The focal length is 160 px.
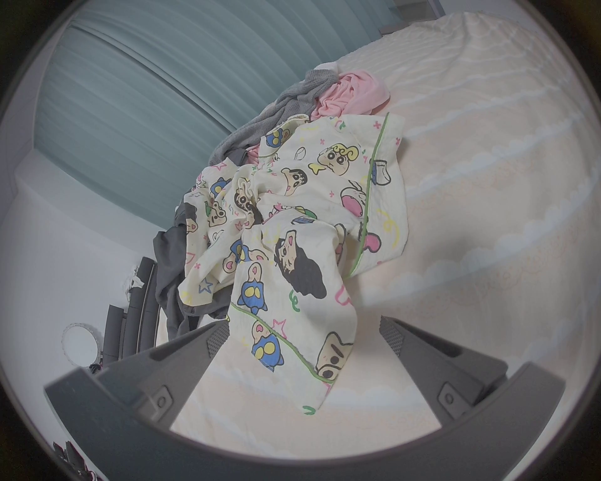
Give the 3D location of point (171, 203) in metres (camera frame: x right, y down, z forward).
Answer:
(-1.429, -0.413, 1.481)

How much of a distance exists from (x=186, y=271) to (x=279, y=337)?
0.528 ft

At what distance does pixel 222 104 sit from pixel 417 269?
1.401 meters

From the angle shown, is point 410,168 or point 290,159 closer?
point 410,168

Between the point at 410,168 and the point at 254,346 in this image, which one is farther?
the point at 254,346

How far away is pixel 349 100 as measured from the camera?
0.193 m

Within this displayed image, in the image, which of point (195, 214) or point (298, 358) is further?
point (195, 214)

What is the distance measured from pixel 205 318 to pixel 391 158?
34.7cm

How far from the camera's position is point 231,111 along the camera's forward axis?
92.5 cm

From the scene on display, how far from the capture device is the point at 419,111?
145 millimetres

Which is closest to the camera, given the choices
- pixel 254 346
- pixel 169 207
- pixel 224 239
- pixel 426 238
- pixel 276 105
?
pixel 426 238

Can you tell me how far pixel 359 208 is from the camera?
0.142 meters

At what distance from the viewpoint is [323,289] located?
0.366ft

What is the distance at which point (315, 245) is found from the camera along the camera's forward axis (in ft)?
0.361

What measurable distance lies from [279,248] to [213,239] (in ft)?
0.453

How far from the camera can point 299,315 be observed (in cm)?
14.2

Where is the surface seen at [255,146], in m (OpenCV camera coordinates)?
(-0.097, -0.203, 0.311)

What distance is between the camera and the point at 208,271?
0.177 m

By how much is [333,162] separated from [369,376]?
0.206 metres

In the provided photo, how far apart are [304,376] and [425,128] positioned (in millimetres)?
280

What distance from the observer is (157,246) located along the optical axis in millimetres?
220

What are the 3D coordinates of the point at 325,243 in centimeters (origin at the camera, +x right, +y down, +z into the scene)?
(1.7, 0.2, 10.7)

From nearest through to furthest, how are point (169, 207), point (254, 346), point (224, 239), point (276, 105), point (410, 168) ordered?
1. point (410, 168)
2. point (254, 346)
3. point (224, 239)
4. point (276, 105)
5. point (169, 207)
